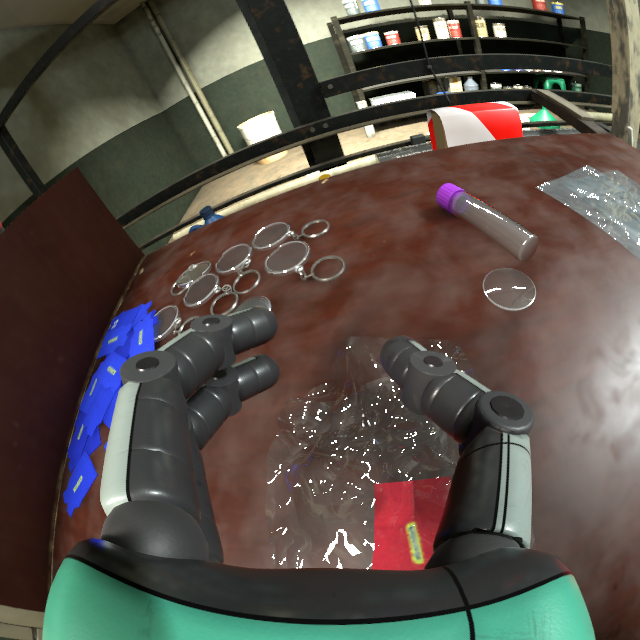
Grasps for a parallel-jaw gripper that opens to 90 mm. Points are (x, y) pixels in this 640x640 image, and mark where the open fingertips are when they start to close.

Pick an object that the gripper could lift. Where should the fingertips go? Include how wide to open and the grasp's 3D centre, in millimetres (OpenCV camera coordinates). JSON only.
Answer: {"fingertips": [[426, 206], [479, 205]], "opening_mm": 52, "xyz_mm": [126, -108, 246]}

